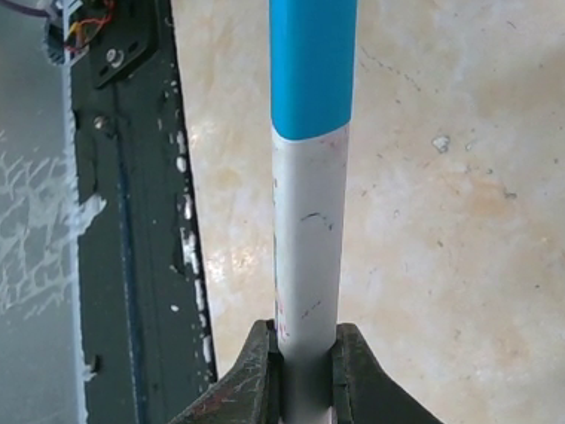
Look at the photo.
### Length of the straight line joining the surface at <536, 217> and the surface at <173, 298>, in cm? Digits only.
22.5

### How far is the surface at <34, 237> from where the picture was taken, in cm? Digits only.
48.7

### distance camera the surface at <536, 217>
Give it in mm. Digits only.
236

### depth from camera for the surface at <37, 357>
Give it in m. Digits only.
0.445

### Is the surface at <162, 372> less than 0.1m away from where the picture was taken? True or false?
false

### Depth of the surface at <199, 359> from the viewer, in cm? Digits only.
34.3

